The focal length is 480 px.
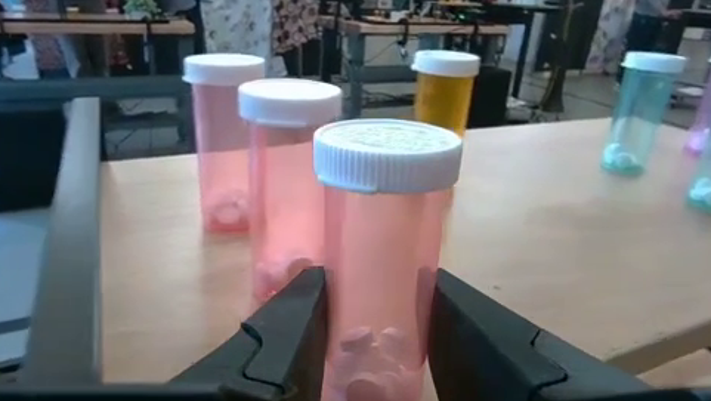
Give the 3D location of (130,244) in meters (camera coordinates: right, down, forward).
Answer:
(-0.080, 0.016, 0.167)

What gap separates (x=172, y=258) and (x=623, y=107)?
24.2 centimetres

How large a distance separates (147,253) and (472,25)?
330.0cm

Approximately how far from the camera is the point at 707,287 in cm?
16.7

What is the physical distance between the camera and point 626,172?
268mm

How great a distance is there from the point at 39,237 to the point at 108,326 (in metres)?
2.317

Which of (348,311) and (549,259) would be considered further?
(549,259)

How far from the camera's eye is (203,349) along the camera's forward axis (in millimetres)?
122

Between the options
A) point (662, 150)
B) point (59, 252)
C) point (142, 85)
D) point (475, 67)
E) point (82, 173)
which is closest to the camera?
point (59, 252)

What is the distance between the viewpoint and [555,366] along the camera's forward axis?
0.213ft

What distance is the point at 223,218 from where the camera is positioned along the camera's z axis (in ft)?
0.575

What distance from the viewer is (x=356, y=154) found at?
79 mm

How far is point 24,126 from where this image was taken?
6.934 ft

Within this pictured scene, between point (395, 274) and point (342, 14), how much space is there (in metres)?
3.361

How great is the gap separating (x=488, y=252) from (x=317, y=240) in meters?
0.079

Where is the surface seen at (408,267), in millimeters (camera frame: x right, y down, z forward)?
(10, 12, 89)

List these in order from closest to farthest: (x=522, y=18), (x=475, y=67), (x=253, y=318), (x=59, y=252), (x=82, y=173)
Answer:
(x=253, y=318)
(x=59, y=252)
(x=82, y=173)
(x=475, y=67)
(x=522, y=18)

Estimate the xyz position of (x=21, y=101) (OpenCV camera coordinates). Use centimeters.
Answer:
(-157.0, -46.5, 218.2)

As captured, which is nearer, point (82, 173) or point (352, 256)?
point (352, 256)

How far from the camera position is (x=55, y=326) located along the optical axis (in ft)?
0.252

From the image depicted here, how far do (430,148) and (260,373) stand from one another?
0.143 feet

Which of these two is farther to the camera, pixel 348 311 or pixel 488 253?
pixel 488 253

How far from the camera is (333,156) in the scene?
0.081 metres
